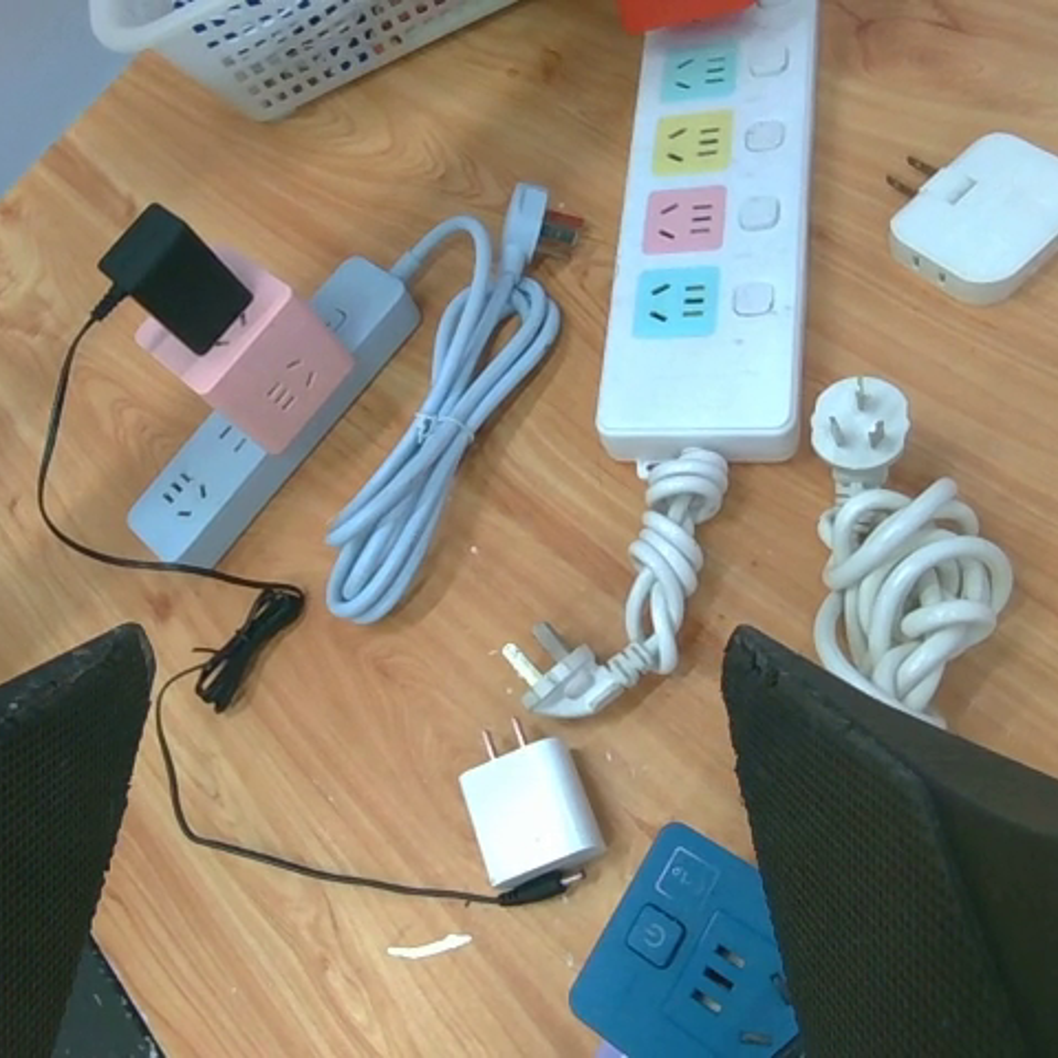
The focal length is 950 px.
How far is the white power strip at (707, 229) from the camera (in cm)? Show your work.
Actual size: about 7.7 cm
Edges: (622, 226), (805, 233)
Size in pixels = sqrt((805 - 622)^2 + (233 - 226)^2) = 183 px
Distance from the camera = focal length * actual size / size in pixels = 950 * 7.7 / 183 = 40.0 cm
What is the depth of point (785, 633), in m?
0.359
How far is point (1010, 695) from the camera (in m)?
0.326
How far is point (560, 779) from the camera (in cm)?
34.3
